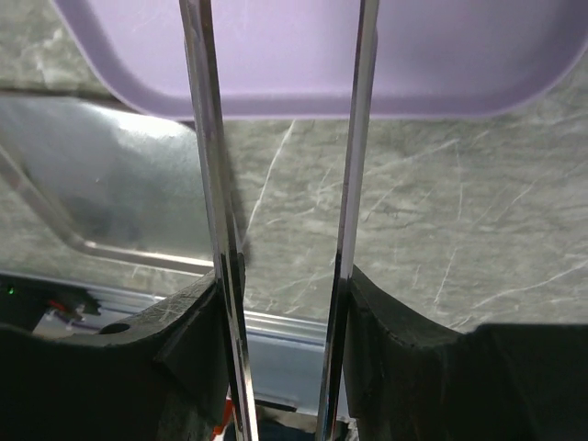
Point column 540, row 120 sits 17.7cm from the camera.
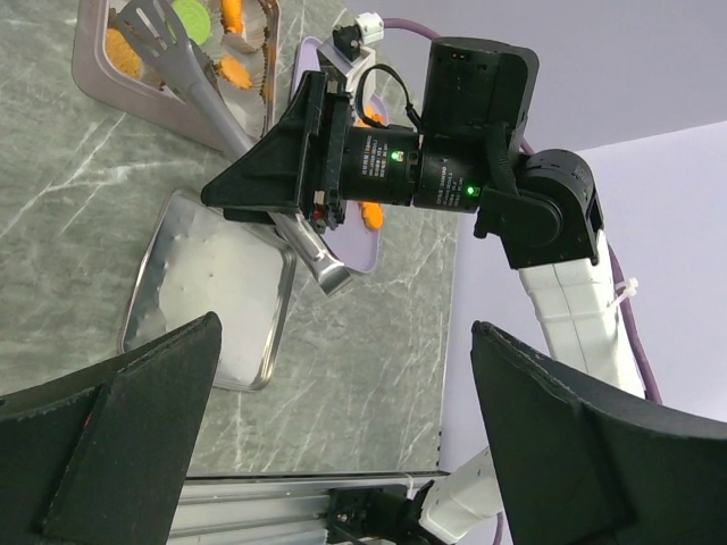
Point column 128, row 419 sits 9.2cm from the camera.
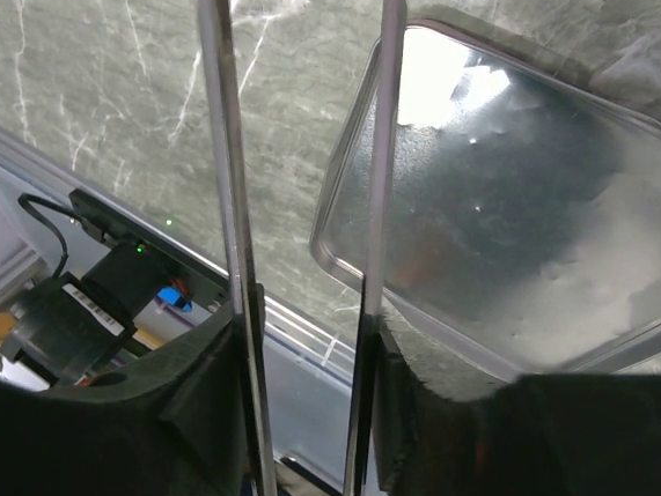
Point column 612, row 438 sits 3.1cm from the camera.
